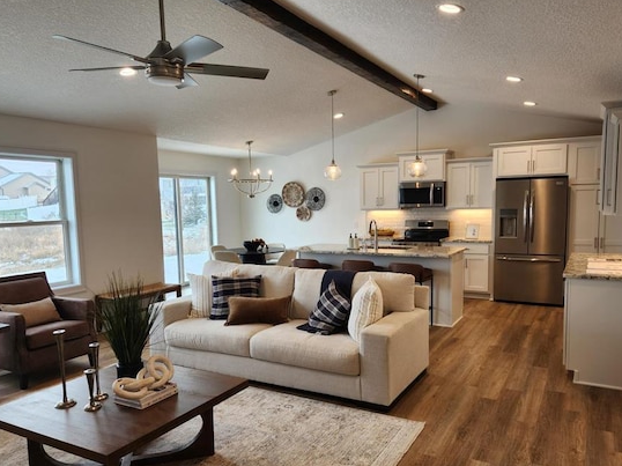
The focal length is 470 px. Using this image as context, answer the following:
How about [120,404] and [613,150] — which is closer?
[120,404]

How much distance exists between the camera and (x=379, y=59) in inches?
200

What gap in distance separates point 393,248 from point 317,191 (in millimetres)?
3178

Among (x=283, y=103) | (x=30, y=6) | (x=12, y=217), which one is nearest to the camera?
(x=30, y=6)

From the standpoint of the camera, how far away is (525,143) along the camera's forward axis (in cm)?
657

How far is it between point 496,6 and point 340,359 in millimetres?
2444

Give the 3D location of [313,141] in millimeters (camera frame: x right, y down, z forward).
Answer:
(58, -1675, 8647)

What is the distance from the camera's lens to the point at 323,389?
11.4ft

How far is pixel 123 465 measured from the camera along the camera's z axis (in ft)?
8.60

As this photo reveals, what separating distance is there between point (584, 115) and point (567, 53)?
320 cm

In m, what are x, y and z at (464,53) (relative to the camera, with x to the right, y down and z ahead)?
(1.29, -1.51, 3.95)

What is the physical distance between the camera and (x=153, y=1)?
333 cm

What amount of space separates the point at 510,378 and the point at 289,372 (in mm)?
1853

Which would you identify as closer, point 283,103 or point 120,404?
point 120,404

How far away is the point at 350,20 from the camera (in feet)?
12.3

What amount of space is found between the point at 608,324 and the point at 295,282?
8.44 ft

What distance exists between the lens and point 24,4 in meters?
3.10

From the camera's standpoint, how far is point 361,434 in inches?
117

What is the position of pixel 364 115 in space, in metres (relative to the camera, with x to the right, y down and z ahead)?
(0.88, -1.91, 7.62)

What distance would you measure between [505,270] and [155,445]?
545cm

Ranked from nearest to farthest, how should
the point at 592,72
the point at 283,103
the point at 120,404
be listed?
1. the point at 120,404
2. the point at 592,72
3. the point at 283,103

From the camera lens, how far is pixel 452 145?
760 cm

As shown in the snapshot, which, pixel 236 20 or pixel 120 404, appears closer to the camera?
pixel 120 404
